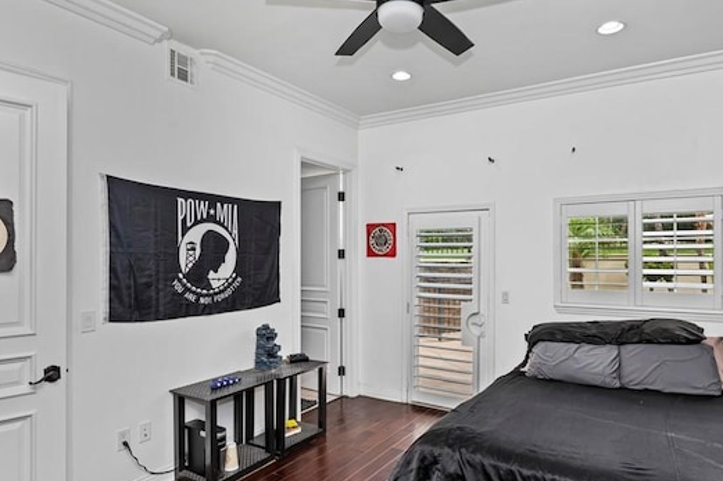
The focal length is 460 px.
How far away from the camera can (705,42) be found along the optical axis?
3091 millimetres

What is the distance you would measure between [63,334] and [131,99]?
1.47m

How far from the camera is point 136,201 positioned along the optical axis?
9.88 feet

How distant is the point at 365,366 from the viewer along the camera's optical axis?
501 centimetres

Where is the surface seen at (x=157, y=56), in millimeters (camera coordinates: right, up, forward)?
(-1346, 1225, 3168)

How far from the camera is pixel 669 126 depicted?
348 cm

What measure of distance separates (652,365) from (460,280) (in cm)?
181

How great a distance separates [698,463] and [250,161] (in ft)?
11.2

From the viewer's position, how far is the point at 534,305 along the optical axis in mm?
4014

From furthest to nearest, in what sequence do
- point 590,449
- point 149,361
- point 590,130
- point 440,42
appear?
point 590,130
point 149,361
point 440,42
point 590,449

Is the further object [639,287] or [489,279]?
[489,279]

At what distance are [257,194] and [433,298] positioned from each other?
1.94 metres

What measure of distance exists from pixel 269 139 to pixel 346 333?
223cm

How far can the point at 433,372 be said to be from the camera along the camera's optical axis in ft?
14.9

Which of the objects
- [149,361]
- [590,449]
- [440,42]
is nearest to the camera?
[590,449]

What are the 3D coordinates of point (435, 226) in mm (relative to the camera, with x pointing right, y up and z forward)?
(741, 138, 4595)

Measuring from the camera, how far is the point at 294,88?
4138 mm

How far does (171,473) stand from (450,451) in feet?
6.50

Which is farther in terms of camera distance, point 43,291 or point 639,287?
point 639,287

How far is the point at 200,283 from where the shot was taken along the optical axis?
133 inches

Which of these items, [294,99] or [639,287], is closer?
[639,287]

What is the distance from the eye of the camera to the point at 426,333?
456 cm

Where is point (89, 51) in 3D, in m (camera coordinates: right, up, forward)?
(-1.59, 1.11, 2.82)
